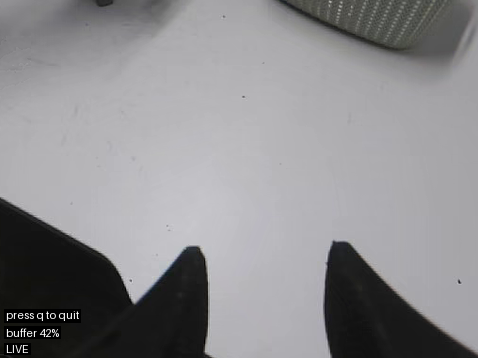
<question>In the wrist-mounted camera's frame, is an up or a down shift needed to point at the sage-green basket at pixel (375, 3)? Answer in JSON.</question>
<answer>{"answer": "up"}</answer>
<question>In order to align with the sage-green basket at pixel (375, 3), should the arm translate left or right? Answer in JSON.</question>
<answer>{"answer": "right"}</answer>
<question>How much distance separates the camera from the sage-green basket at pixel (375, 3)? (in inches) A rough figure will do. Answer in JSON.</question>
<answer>{"answer_in": 17}</answer>
